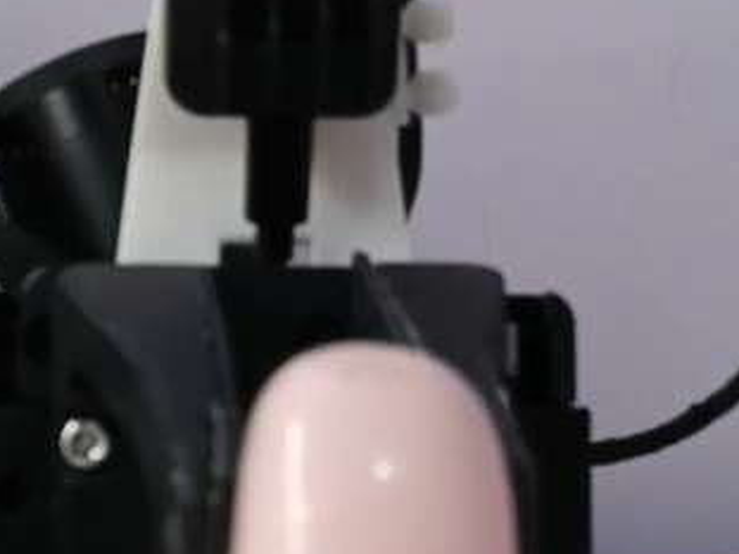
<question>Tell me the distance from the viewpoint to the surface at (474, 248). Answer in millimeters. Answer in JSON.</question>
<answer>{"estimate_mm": 711}</answer>
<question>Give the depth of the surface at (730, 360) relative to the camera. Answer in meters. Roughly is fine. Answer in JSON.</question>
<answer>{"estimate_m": 0.74}</answer>
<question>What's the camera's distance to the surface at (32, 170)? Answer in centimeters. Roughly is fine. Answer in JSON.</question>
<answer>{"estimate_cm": 26}</answer>
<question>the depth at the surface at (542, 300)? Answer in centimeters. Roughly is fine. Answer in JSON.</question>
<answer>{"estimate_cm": 20}</answer>
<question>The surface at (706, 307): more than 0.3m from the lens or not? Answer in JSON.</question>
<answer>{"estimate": true}</answer>
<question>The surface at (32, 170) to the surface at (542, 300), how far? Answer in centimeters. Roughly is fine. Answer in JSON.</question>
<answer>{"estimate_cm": 12}</answer>
